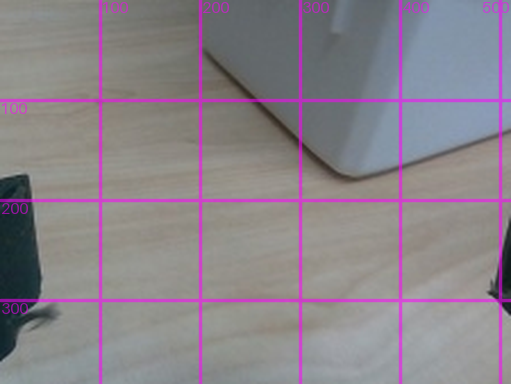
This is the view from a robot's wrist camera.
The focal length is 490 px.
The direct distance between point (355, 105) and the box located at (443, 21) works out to 4.7 cm.
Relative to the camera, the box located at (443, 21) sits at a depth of 19.8 cm.
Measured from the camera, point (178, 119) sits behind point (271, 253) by 6.1 cm.
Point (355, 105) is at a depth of 21.7 cm.
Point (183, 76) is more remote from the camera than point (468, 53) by 7.7 cm.
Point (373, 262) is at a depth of 20.9 cm.
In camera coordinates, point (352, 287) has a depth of 19.7 cm.
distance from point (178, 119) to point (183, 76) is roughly 4.7 cm
